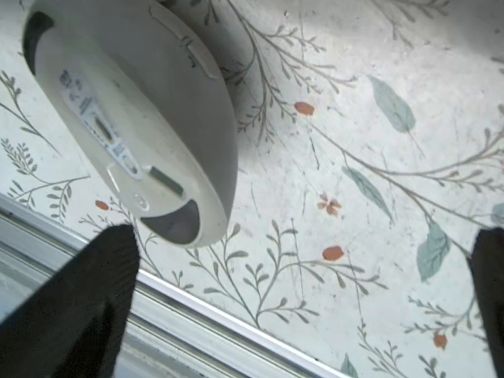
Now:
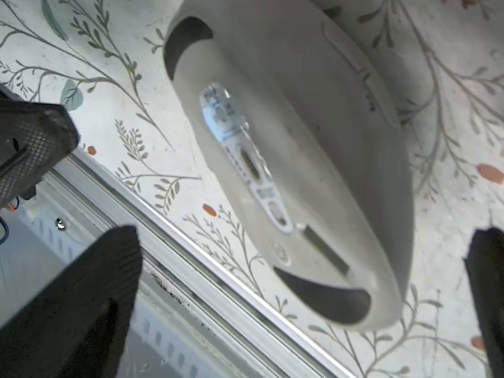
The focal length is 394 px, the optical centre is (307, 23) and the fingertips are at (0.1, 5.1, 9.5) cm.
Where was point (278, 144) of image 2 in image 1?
[112, 99]
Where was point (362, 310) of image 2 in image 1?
[197, 220]
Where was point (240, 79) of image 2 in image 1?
[78, 54]
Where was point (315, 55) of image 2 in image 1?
[142, 30]
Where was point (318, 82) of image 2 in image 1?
[144, 49]
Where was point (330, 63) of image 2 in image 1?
[156, 34]
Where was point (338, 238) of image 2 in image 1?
[169, 165]
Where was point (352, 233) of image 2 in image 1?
[172, 153]
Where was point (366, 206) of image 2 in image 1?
[179, 130]
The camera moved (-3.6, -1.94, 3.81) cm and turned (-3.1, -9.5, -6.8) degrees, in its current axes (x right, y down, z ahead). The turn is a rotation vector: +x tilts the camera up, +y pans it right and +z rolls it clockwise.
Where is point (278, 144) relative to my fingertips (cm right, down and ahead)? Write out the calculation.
In image 1: (112, 99)
Lens distortion: small
Without the rotation = (112, 99) rotated by (3.1, 9.5, 6.8) degrees = (183, 55)
Disparity in x = 183 - 278 = -95 px
Pixels from centre = 183 - 307 = -124 px
Depth = (focal length * move right - pixels from centre * move ahead) / disparity = (394 * (-3.6) - (-124) * 3.81) / (-95) = (-1418.4 - (-472.44)) / (-95) = -945.96 / (-95) = 10.0 cm
Right of the camera ~ -0.7 cm
Down from the camera ~ 2.9 cm
Offset = (right, down, depth) - fingertips = (-0.7, 2.9, 10.0) - (0.1, 5.1, 9.5) = (-0.8, -2.2, 0.5) cm
Between the fingers? maybe
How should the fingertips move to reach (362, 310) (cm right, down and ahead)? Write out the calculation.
In image 1: (197, 220)
Lens distortion: small
Without the rotation = (197, 220) rotated by (3.1, 9.5, 6.8) degrees = (247, 178)
Disparity in y = 178 - 310 = -132 px
Pixels from centre = 178 - 23 = 155 px
Depth = (focal length * move down - pixels from centre * move ahead) / disparity = (394 * (-1.94) - 155 * 3.81) / (-132) = (-764.36 - 590.55) / (-132) = -1354.91 / (-132) = 10.3 cm
Right of the camera ~ 1.4 cm
Down from the camera ~ 7.0 cm
Offset = (right, down, depth) - fingertips = (1.4, 7.0, 10.3) - (0.1, 5.1, 9.5) = (1.3, 1.9, 0.8) cm
Between the fingers? no
